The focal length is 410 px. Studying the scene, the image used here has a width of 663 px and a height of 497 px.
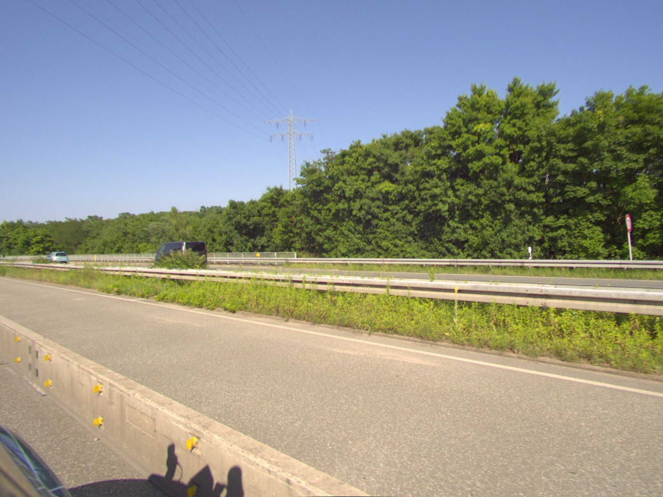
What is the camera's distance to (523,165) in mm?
22818

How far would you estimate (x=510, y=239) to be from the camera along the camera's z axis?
22.5m

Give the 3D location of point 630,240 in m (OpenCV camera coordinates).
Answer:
(15.32, -0.42, 20.48)

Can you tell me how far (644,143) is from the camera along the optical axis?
1852cm

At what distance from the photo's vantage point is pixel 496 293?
689 cm

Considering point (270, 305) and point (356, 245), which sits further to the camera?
point (356, 245)

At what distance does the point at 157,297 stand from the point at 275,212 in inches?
1228

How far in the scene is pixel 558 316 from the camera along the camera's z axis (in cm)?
602

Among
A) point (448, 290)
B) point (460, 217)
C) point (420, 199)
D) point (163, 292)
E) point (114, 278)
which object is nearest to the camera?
point (448, 290)

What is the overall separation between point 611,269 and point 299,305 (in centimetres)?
1888

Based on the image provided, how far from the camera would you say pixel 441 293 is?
755 centimetres

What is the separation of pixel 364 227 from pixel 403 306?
76.7 feet

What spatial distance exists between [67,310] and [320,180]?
22.6 metres

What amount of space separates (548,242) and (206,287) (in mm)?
18734

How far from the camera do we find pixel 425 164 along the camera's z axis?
25510 millimetres

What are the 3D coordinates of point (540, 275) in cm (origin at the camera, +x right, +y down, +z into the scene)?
(986, 122, 1908)

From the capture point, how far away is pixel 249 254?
42395mm

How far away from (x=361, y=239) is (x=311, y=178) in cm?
643

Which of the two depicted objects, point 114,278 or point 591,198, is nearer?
point 114,278

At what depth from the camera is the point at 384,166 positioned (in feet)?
95.9

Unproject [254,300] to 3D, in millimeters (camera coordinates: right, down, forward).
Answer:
(-1860, 1215, 10161)

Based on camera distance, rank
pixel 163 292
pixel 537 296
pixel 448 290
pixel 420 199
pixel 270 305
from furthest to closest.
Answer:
1. pixel 420 199
2. pixel 163 292
3. pixel 270 305
4. pixel 448 290
5. pixel 537 296

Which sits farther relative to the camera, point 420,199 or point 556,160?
point 420,199
